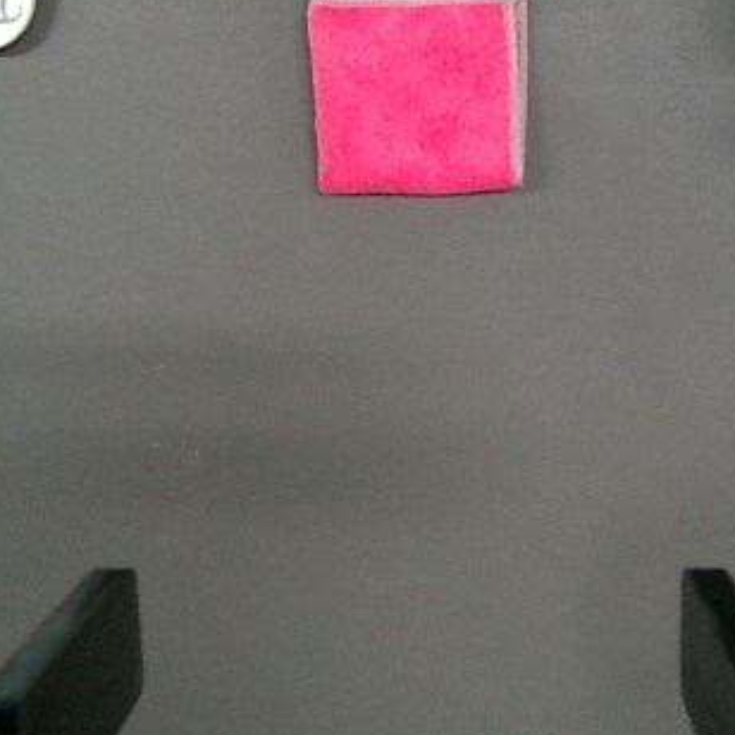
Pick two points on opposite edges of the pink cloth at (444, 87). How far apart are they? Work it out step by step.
Real size ~ 12.1 cm
Opposite edges: (313, 87), (523, 87)
Size in the image = 523 - 313 = 210 px
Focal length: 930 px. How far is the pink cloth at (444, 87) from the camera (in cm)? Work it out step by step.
Distance = focal length * real size / size in the image = 930 * 12.1 / 210 = 53.6 cm
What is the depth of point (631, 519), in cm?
59.2
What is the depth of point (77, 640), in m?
0.13
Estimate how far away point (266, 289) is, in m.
0.57
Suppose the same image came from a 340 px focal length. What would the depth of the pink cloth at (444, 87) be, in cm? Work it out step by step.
Distance = focal length * real size / size in the image = 340 * 12.1 / 210 = 19.6 cm
